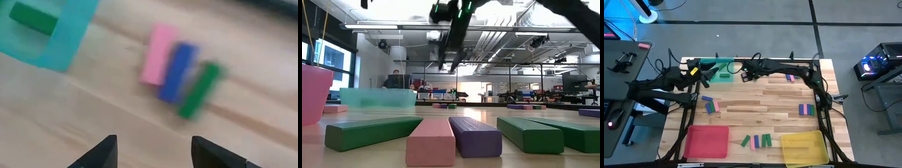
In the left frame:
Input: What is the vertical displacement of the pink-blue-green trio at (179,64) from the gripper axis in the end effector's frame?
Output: 2 cm up.
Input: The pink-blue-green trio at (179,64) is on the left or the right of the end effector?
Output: Right.
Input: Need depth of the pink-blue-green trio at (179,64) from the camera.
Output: ~25 cm.
